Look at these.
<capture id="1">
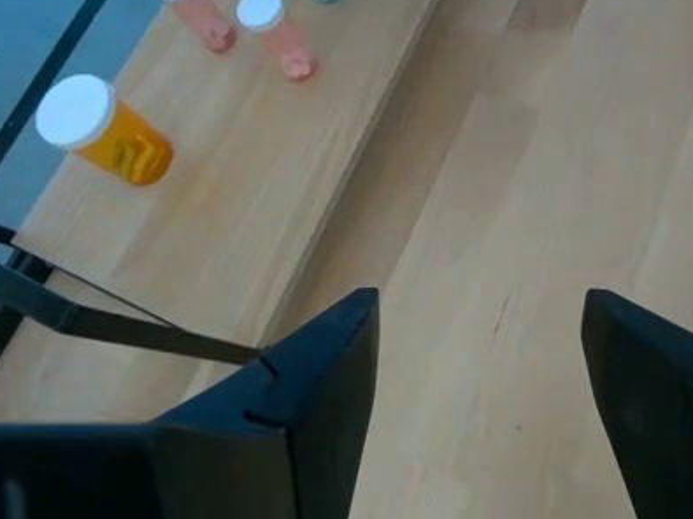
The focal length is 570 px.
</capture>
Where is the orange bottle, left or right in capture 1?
left
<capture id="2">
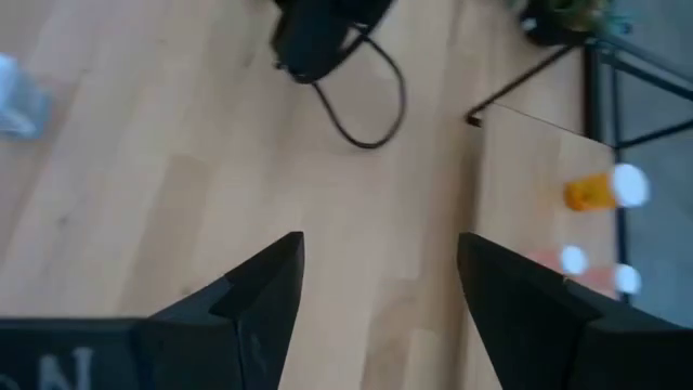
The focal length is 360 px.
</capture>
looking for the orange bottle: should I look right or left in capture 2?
right
